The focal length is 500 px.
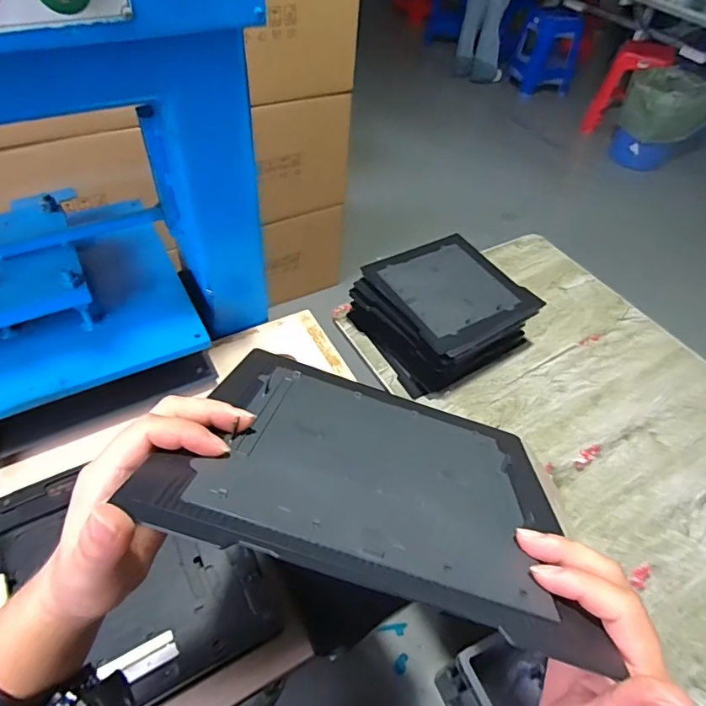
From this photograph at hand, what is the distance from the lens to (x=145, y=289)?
2.455ft

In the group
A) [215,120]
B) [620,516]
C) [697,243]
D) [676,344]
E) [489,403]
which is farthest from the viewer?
[697,243]

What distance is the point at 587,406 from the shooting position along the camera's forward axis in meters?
0.866

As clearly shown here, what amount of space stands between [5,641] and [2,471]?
0.446 m

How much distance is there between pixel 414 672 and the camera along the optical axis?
1.162 meters

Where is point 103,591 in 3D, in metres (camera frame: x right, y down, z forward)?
(-0.119, 0.114, 0.238)

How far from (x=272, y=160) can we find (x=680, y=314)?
204.4 centimetres

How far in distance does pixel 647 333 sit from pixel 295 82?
41.50 inches

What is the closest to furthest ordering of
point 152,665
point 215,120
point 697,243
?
point 152,665
point 215,120
point 697,243

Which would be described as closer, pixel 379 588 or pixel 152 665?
pixel 379 588

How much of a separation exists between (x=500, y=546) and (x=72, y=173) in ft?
4.680

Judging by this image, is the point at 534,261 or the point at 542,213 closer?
the point at 534,261

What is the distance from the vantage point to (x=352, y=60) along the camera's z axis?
135.2cm

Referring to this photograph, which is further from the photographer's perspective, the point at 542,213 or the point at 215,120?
the point at 542,213

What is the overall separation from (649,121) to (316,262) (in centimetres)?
181.4

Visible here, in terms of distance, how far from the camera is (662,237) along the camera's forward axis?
7.839ft

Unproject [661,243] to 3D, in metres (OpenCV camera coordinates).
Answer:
(1.482, -0.524, 2.389)

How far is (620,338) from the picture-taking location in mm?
979

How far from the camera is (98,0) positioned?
39.1 centimetres

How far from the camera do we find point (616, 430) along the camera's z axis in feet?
2.750

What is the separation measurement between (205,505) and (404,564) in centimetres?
9.9

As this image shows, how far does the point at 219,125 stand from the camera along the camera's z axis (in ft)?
1.924

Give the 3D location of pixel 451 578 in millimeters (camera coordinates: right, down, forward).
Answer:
(48, 109, 240)
